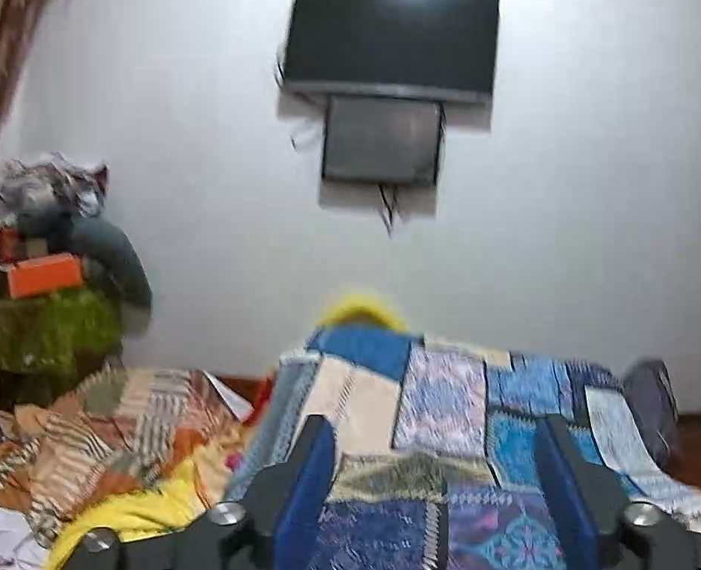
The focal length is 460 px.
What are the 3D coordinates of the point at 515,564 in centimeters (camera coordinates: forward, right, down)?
(40.4, 16.6, 30.1)

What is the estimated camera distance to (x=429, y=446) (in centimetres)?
73.9

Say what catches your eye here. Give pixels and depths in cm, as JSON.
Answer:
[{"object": "wall TV", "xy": [390, 37], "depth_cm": 141.8}, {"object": "blue patchwork bedspread", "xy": [487, 545], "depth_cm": 43.0}]

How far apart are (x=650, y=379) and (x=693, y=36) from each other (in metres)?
1.49

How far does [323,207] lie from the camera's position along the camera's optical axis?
163.6cm

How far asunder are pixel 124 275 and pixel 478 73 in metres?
1.46

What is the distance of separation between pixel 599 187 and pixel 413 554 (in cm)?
153.4

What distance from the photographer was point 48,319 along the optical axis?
1315mm

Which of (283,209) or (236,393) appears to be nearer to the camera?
(236,393)

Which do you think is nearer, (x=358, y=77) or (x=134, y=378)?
(x=134, y=378)

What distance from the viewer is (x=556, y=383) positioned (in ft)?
3.00

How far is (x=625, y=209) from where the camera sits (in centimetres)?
151.1

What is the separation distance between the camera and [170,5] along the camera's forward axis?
5.010 ft

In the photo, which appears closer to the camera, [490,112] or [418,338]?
[418,338]

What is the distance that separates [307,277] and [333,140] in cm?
50.2

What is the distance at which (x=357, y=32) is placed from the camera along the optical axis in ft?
4.67

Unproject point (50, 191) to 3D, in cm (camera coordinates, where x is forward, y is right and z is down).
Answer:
(140.9, -112.3, -34.7)

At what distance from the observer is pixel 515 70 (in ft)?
4.78
